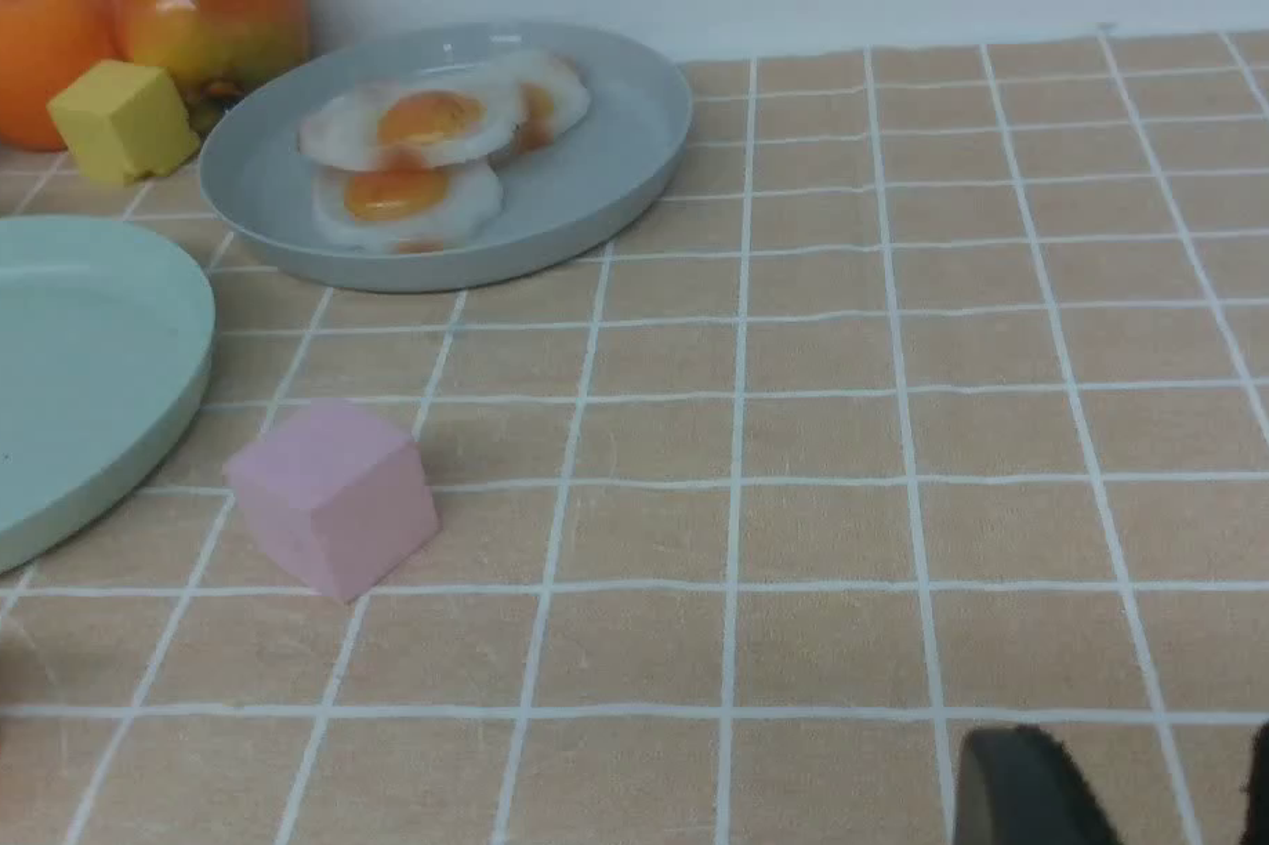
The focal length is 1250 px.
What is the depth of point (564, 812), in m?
0.27
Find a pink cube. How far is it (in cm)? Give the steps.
Position in the image: (327, 478)
Endpoints: (286, 420), (390, 570)
Size in the image = √((390 - 286)² + (570 - 420)²) = 183 px
Actual size ≈ 4.7 cm
Depth = focal length · actual size / size in the image = 1250 · 4.7 / 183 = 32.1 cm
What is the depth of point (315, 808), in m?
0.28
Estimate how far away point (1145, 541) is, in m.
0.31
